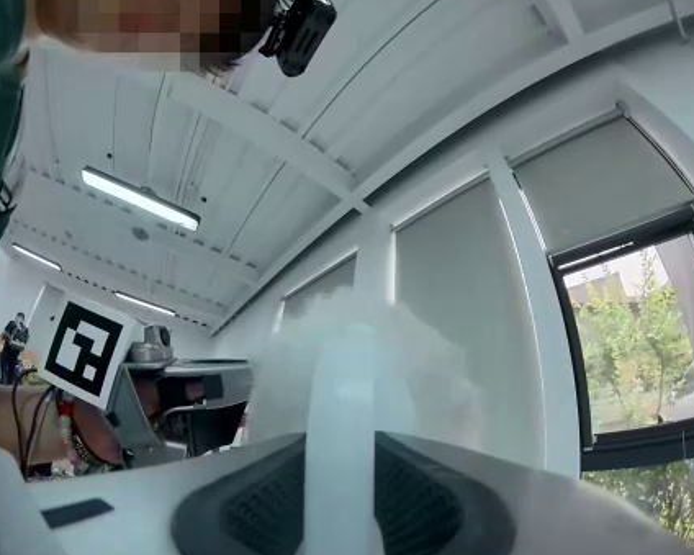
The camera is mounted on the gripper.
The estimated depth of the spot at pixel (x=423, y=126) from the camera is 1.3 m.
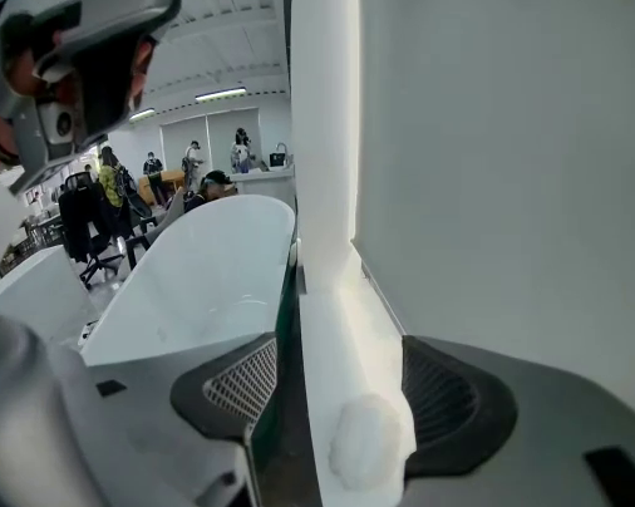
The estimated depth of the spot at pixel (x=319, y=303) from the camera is 0.6 m.
